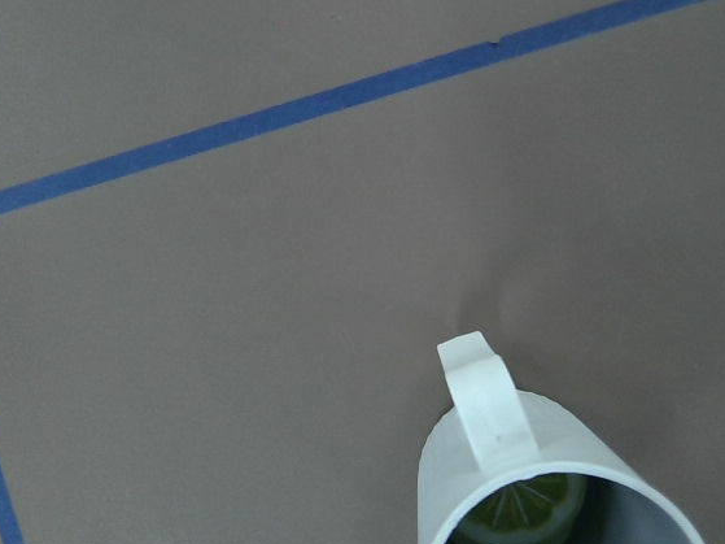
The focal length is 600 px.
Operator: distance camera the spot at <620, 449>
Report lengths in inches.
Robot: 10.0 inches
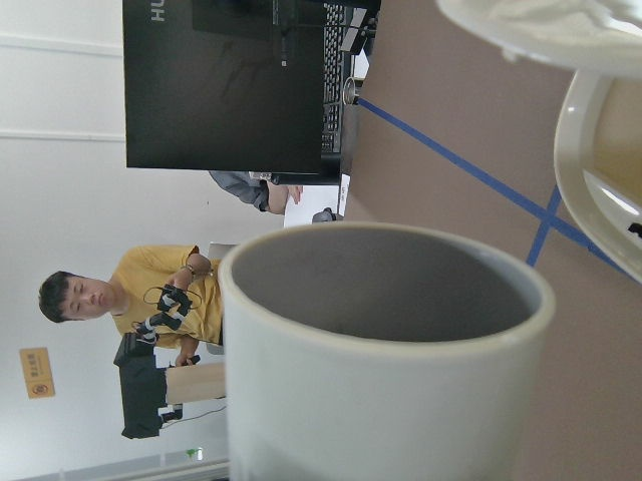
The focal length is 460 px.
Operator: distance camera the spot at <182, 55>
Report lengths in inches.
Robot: 27.8 inches
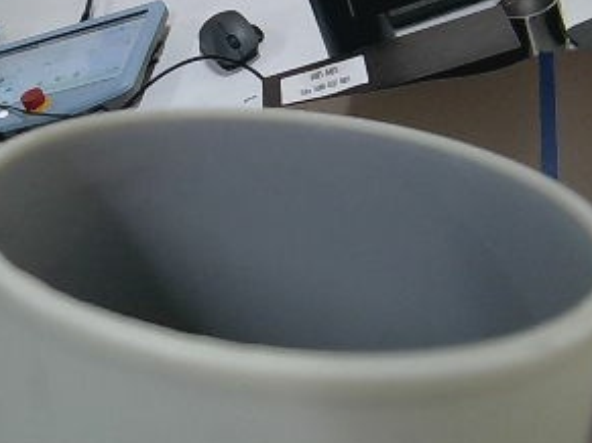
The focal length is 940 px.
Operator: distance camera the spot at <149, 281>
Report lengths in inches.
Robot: 6.3 inches
